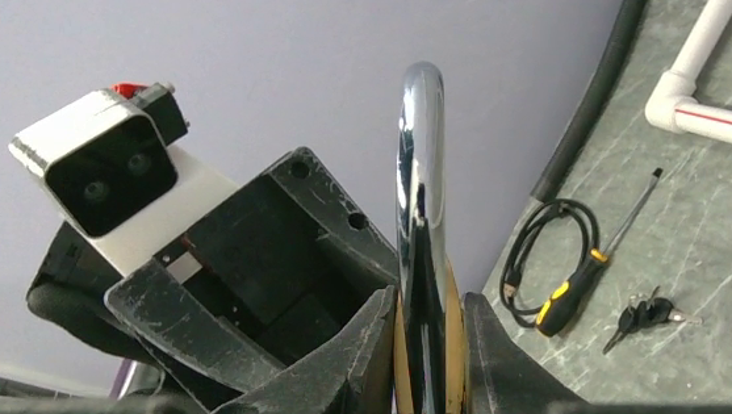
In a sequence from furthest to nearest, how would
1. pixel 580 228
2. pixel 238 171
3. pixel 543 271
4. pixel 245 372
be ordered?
1. pixel 238 171
2. pixel 543 271
3. pixel 580 228
4. pixel 245 372

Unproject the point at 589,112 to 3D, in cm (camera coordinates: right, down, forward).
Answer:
(25.8, -11.0, 63.2)

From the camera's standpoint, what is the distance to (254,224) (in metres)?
0.242

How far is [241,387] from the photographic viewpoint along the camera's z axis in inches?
7.75

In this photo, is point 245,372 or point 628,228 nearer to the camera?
point 245,372

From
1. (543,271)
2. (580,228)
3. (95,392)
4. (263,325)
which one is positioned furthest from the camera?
(95,392)

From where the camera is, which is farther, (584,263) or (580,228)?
(580,228)

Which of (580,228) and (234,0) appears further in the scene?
(234,0)

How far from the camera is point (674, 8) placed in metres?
0.571

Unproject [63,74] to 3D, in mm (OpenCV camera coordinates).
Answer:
(-310, -137, 651)

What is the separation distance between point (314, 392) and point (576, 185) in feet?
1.976

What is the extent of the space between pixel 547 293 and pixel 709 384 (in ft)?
0.769

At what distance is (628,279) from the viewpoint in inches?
19.55

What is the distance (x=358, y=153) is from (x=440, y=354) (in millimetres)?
608

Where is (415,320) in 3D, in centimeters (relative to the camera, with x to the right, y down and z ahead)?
(1.0, 2.2, 11.2)

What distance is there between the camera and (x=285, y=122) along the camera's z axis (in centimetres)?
68.0

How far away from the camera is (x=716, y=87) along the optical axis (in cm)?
47.5

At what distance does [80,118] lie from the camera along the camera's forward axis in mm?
222

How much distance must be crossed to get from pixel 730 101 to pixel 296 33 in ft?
1.469

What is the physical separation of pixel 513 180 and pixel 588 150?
124 millimetres

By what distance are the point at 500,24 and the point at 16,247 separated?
2.004 feet

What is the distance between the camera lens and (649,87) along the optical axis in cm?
56.5

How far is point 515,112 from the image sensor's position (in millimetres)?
710
